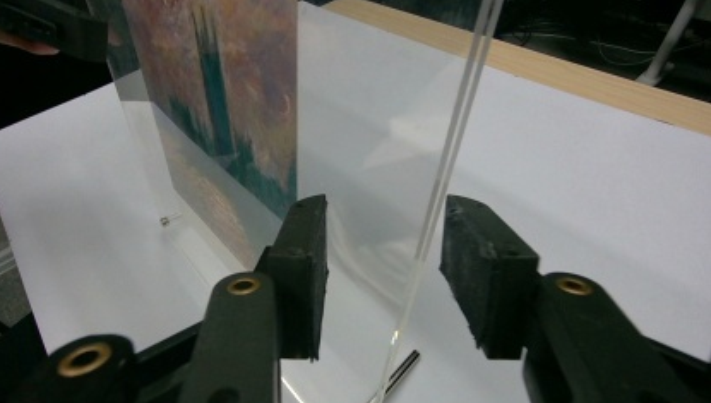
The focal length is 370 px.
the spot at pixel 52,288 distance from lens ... 28.9 cm
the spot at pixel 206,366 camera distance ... 5.3 cm
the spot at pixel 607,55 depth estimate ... 153.4 cm
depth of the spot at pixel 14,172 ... 39.3 cm
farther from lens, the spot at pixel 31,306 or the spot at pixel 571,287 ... The spot at pixel 31,306
